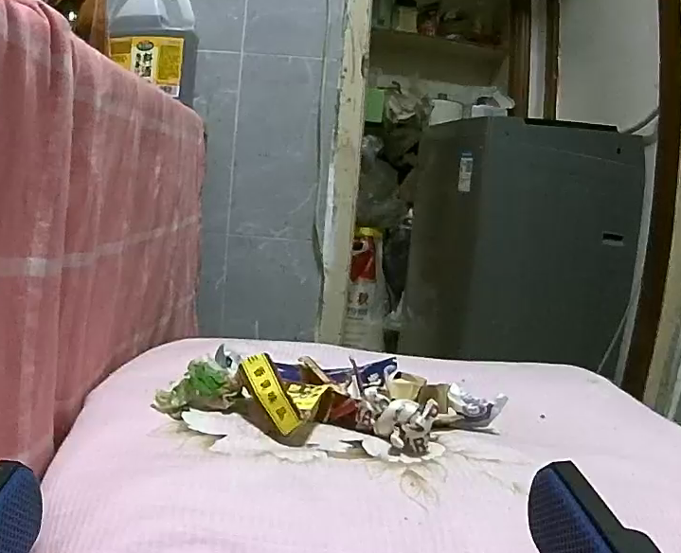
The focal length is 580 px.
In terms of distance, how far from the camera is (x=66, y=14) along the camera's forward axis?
77.4 centimetres

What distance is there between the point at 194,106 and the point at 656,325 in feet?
3.28

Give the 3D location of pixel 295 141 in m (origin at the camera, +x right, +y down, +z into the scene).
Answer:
(-0.071, -0.217, 0.917)

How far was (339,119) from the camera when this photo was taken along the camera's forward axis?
92.3 cm

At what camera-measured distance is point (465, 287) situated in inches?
54.67

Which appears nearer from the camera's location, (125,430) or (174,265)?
(125,430)

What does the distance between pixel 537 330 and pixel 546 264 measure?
168mm

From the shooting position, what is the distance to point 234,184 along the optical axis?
91.4 cm

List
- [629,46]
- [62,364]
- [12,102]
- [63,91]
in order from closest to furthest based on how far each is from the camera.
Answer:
1. [12,102]
2. [63,91]
3. [62,364]
4. [629,46]

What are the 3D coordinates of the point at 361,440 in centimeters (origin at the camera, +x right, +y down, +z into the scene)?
(1.4, 10.2, 35.3)

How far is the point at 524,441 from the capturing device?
0.38 m

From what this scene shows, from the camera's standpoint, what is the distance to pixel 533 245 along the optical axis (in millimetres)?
1369

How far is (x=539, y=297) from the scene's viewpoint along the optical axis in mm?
1395

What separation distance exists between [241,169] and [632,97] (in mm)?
1225

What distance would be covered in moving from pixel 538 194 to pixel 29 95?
128.1 centimetres

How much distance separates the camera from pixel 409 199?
6.236ft

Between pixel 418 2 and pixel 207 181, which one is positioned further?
pixel 418 2

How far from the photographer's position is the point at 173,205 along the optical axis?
628 millimetres

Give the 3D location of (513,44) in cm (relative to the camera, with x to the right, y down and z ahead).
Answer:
(71.0, -92.6, 213.6)

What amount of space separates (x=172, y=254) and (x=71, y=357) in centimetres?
29.4

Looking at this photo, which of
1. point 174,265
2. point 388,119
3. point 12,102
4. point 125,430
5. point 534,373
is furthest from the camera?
point 388,119

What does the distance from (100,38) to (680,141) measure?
1.09m

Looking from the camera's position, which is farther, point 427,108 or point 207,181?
point 427,108
